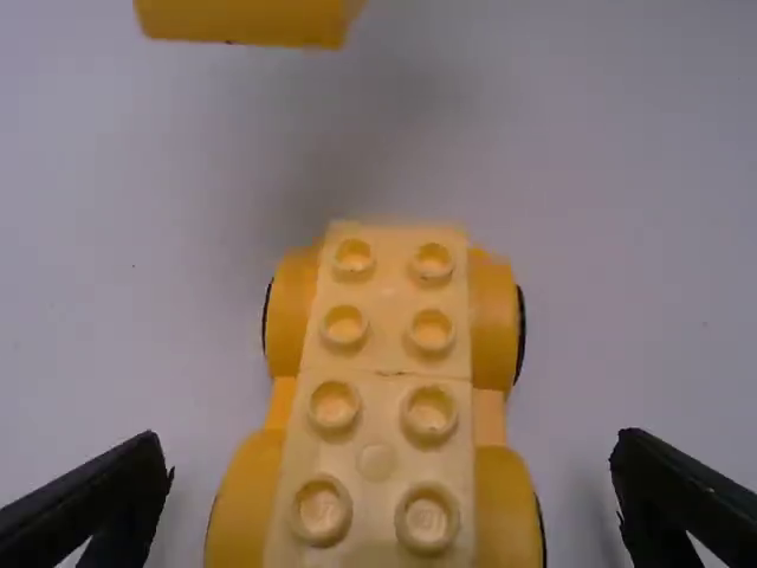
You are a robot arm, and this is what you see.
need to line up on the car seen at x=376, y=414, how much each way 3 millimetres to the left and 18 millimetres up.
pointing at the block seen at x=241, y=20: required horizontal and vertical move 24 millimetres to the left and 79 millimetres up.
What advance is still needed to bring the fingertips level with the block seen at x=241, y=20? Around 14 millimetres.
